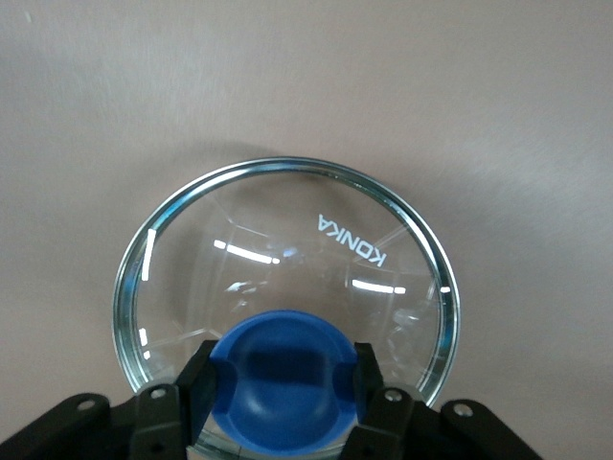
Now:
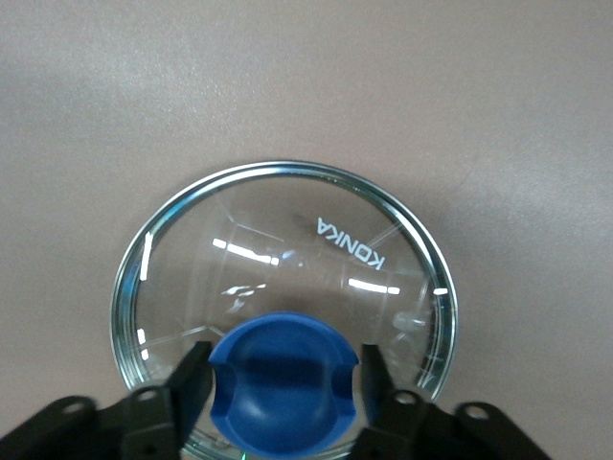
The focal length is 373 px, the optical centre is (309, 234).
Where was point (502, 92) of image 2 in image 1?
[429, 155]
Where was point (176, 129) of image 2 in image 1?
[174, 187]
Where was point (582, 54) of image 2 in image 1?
[491, 126]
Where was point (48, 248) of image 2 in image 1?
[76, 278]
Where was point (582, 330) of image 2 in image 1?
[499, 336]
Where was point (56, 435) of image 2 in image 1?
on the gripper
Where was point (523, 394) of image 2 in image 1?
[453, 386]
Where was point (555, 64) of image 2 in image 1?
[470, 134]
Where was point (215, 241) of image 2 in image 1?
moved
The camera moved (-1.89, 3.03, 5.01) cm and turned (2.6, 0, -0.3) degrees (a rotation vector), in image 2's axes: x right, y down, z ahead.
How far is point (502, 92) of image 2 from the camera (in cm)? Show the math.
In image 1: (429, 155)
Lens distortion: small
With the camera's turn undone = (429, 155) rotated by (-2.6, 0, 0.3) degrees = (428, 173)
Shift in y = 173 − 92 = 81 px
Pixels from centre = 173 − 234 = -61 px
Depth = (focal length × move down − pixels from centre × move ahead) / shift = (373 × 3.03 − (-61) × 5.01) / 81 = (1130.19 − (-305.61)) / 81 = 1435.8 / 81 = 17.7 cm
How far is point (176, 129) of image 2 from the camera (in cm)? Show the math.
In image 1: (174, 187)
Lens distortion: small
With the camera's turn undone = (174, 187) rotated by (-2.6, 0, 0.3) degrees = (175, 203)
Shift in y = 203 − 129 = 74 px
Pixels from centre = 203 − 234 = -31 px
Depth = (focal length × move down − pixels from centre × move ahead) / shift = (373 × 3.03 − (-31) × 5.01) / 74 = (1130.19 − (-155.31)) / 74 = 1285.5 / 74 = 17.4 cm
